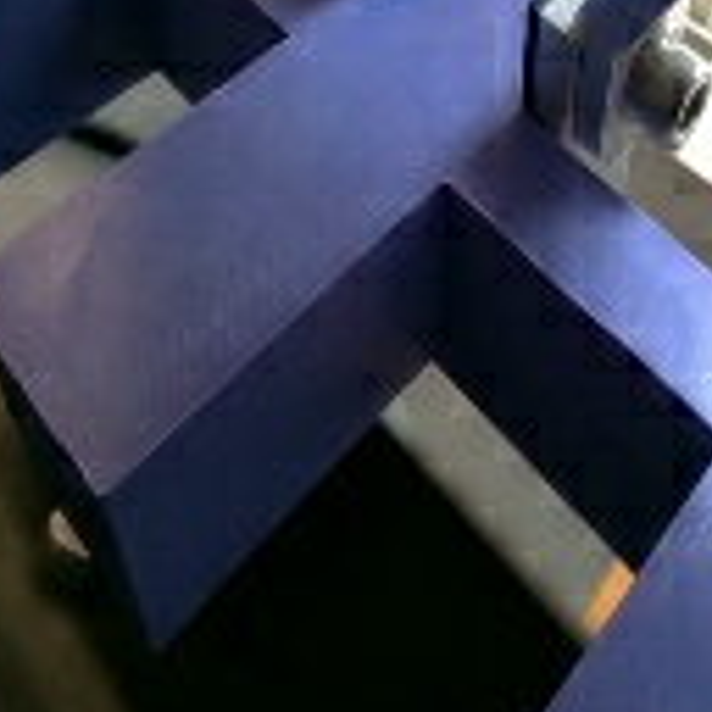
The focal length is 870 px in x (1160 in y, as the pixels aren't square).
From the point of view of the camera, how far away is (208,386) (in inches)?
5.36

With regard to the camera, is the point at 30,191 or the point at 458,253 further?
the point at 30,191

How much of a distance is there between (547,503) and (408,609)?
258 millimetres

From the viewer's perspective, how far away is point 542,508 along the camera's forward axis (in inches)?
14.44

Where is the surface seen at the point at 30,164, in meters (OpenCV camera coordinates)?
(-0.107, -0.048, 0.295)

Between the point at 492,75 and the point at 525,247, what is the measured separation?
0.117 feet

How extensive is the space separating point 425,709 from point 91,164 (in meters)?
0.25

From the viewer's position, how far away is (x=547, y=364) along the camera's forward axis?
157 mm

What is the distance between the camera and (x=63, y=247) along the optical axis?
0.488 feet

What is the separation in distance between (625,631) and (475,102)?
84 millimetres

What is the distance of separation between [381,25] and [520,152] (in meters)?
0.04

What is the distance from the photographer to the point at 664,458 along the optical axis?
0.14 meters

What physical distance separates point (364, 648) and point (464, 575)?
0.02 metres

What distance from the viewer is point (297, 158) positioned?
0.16m

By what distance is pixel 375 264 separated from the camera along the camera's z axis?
15.3cm

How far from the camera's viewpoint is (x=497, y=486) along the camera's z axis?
0.35 m

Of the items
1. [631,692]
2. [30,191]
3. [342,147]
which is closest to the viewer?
[631,692]

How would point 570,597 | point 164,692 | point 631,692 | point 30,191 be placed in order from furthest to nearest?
1. point 570,597
2. point 30,191
3. point 164,692
4. point 631,692

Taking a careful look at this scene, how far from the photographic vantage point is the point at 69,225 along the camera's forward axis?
0.496 feet

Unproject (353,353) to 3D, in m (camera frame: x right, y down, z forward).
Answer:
(0.000, 0.000, 0.158)

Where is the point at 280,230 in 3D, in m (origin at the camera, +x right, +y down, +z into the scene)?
(-0.013, -0.016, 0.151)

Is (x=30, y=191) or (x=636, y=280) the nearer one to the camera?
(x=636, y=280)

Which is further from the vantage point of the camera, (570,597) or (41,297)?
(570,597)
